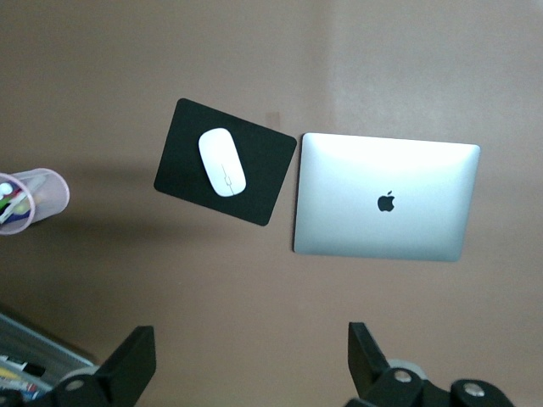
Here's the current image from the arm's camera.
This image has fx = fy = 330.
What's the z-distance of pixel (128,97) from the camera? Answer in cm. 52.9
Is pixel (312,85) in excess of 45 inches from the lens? No.
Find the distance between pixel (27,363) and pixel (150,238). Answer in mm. 302
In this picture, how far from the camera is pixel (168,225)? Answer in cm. 57.6
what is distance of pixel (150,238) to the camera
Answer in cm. 58.0
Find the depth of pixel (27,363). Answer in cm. 56.8
